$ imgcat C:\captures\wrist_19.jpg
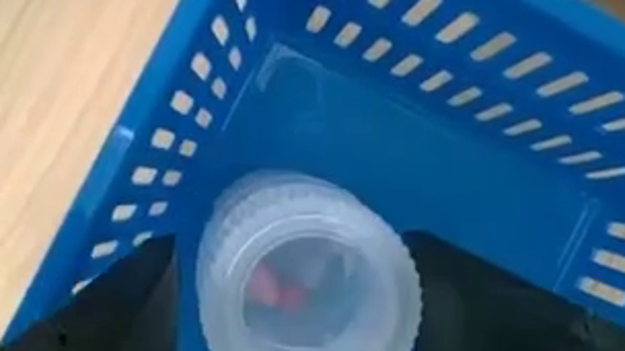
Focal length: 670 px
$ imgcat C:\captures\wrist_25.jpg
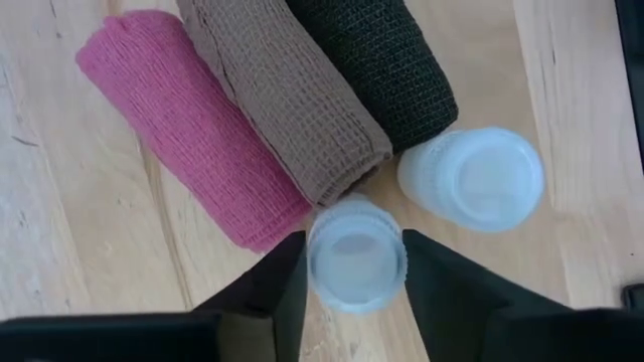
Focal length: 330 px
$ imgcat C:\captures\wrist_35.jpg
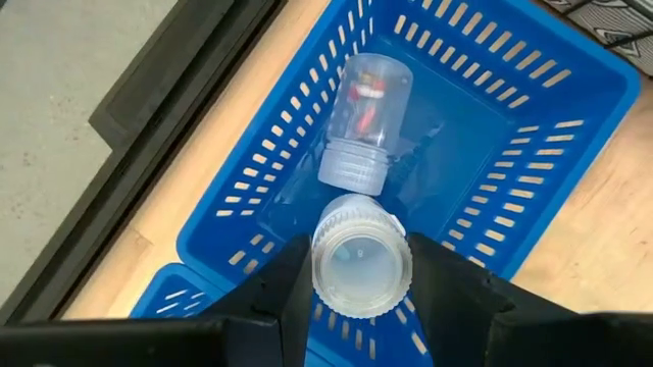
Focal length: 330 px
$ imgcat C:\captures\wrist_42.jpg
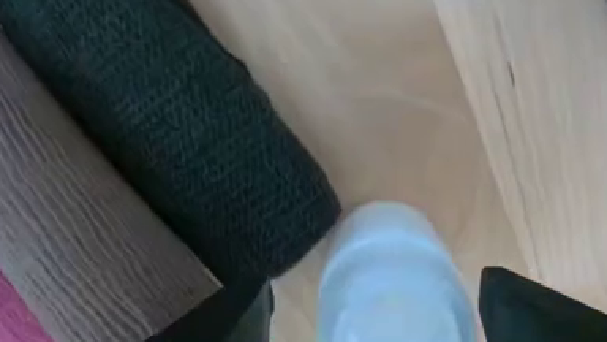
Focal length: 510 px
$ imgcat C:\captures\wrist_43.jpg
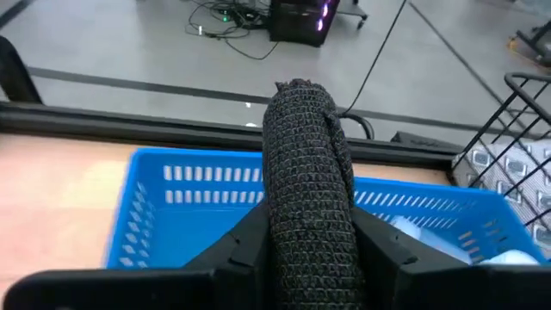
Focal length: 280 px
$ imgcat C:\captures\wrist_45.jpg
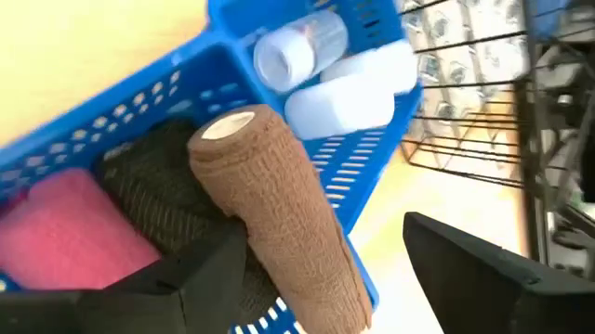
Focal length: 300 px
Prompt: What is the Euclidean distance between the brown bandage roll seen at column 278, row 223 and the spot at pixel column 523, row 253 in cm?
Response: 66.4

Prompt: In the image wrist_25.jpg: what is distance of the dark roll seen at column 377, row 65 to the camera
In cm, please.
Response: 11.5

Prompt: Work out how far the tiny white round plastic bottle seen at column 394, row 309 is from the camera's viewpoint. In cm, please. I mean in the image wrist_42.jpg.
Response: 10.4

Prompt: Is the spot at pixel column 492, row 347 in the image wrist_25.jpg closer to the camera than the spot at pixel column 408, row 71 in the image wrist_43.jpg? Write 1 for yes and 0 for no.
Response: 1

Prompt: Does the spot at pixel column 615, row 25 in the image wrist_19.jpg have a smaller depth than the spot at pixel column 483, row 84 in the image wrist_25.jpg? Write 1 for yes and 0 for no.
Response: 1

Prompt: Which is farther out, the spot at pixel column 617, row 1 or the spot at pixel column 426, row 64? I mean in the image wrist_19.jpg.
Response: spot at pixel column 617, row 1

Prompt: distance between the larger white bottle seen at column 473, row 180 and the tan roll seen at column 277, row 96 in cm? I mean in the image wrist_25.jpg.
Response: 6.6

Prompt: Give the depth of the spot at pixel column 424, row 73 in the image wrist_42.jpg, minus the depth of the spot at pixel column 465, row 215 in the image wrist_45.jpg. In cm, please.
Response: -25.5

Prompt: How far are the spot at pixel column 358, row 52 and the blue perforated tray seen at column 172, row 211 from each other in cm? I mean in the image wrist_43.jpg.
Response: 216.0

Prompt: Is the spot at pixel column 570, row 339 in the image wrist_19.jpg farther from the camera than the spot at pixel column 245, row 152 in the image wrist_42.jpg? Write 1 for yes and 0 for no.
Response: 0

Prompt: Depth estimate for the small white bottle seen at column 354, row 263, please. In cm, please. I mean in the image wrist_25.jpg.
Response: 9.5

